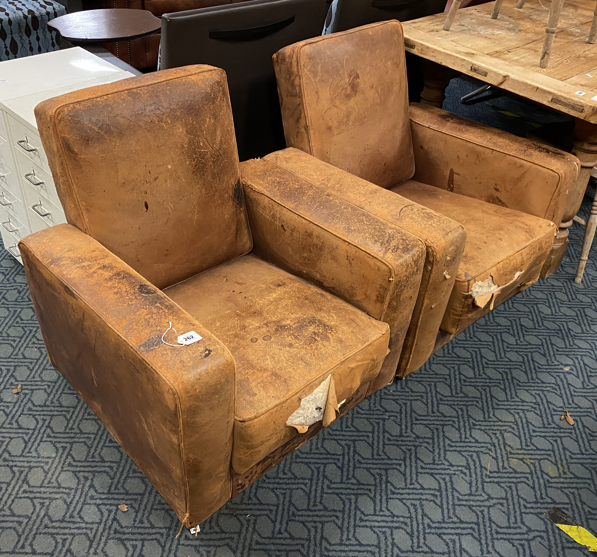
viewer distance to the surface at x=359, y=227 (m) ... 2.5
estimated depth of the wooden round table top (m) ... 3.8
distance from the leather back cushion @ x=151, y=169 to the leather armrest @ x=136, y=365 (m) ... 0.6
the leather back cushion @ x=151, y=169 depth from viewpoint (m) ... 2.5
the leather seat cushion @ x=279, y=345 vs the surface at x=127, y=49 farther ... surface at x=127, y=49
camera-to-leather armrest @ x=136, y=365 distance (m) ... 2.1
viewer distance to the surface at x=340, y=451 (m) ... 2.7
